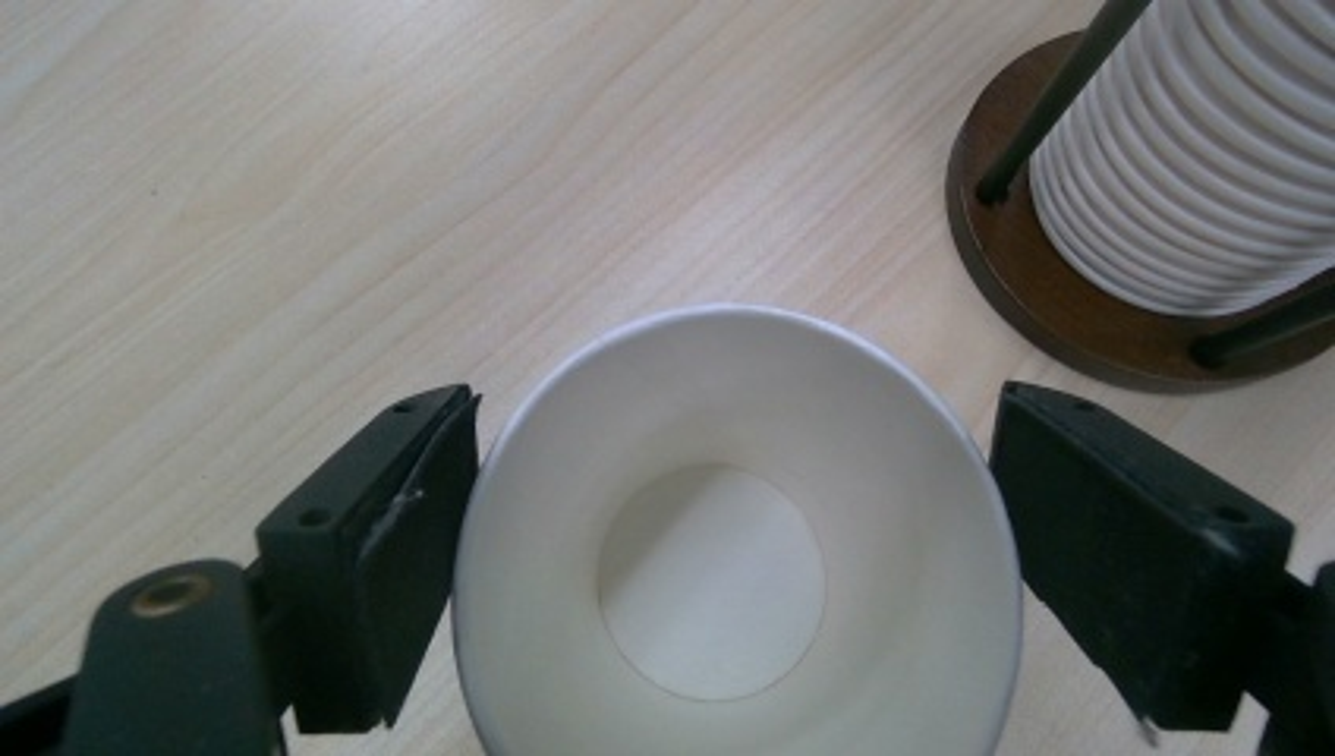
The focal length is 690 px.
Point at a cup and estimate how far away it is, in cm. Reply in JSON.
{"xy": [725, 533], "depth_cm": 16.2}
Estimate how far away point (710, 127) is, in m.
0.198
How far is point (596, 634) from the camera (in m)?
0.145
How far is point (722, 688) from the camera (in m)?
0.151
